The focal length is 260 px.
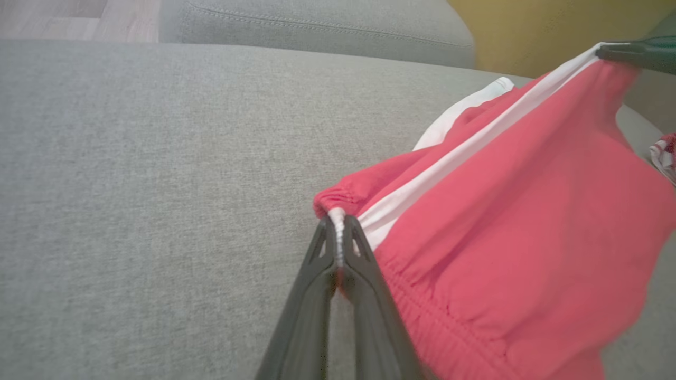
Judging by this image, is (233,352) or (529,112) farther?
(529,112)

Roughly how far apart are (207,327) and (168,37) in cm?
41.5

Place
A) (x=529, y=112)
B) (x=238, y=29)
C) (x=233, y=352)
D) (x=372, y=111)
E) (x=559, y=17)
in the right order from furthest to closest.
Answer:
(x=559, y=17) → (x=238, y=29) → (x=372, y=111) → (x=529, y=112) → (x=233, y=352)

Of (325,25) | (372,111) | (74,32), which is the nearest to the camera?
(372,111)

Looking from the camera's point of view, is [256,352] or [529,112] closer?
[256,352]

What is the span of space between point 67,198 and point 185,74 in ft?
0.39

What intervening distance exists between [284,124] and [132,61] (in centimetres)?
12.8

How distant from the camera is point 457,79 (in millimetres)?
290

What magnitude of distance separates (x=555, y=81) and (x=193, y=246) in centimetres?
25.9

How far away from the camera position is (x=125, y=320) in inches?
3.85

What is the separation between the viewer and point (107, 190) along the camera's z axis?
0.404 feet

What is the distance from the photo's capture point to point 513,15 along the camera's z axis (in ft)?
1.55

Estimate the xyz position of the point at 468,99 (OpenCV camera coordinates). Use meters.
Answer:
(0.121, -0.096, 0.239)

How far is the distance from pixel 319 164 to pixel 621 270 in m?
0.20

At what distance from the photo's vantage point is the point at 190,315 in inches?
4.09

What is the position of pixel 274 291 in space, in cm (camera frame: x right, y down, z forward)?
(-2.9, 4.1, 11.6)

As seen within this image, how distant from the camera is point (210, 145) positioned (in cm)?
15.2

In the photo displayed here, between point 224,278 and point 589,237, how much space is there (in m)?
0.21

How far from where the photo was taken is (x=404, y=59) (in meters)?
0.43

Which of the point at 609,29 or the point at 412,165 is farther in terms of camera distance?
the point at 609,29

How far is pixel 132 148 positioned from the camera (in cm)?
13.9

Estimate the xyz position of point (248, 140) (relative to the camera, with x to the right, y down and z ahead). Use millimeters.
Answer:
(-56, -38, 160)

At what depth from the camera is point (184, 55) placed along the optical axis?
203mm
